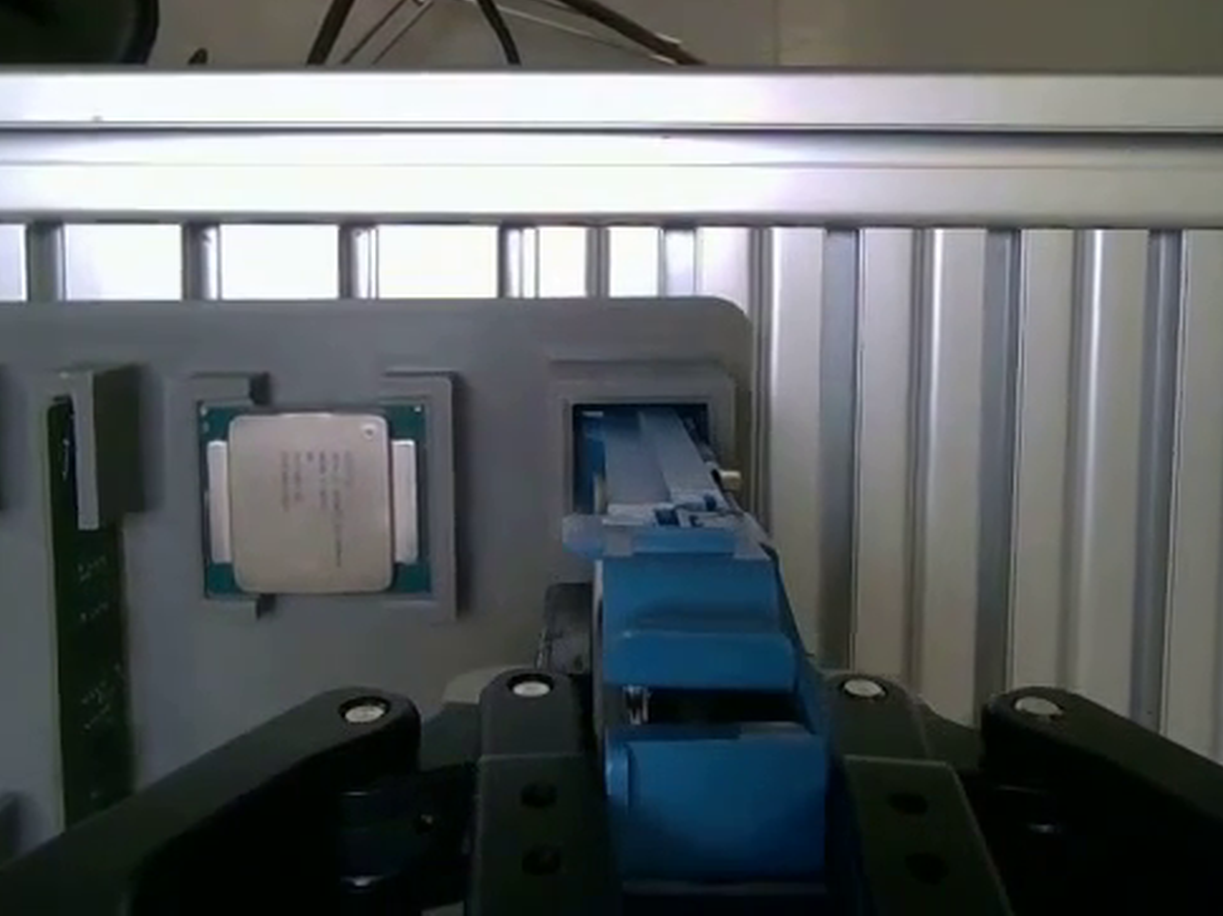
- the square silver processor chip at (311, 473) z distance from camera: 22.9 centimetres.
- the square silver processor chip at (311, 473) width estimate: 3.7 centimetres.
